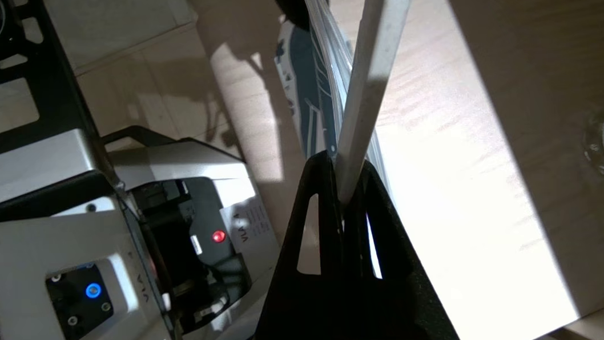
Prompt: Point x=592, y=339 or point x=154, y=312, farther from camera?
Response: Point x=154, y=312.

Prompt: Please estimate how far point x=595, y=336 lies from point x=116, y=223.
Response: 17.6 inches.

Prompt: am i right that point x=595, y=336 is further from camera than point x=116, y=223
Response: No.

Prompt: Give me the depth of point x=220, y=138.
Response: 40.6 inches.

Prompt: Say how far point x=220, y=138 is from point x=133, y=104.
Response: 10.3 inches.

Prompt: What's the distance to point x=133, y=104 from the camera position?
Response: 40.9 inches.

Prompt: What distance is point x=542, y=308 from the camera at?
Response: 11.3 inches.

Prompt: Please compute the straight-line distance between point x=154, y=312 and point x=592, y=339.
Response: 15.8 inches.

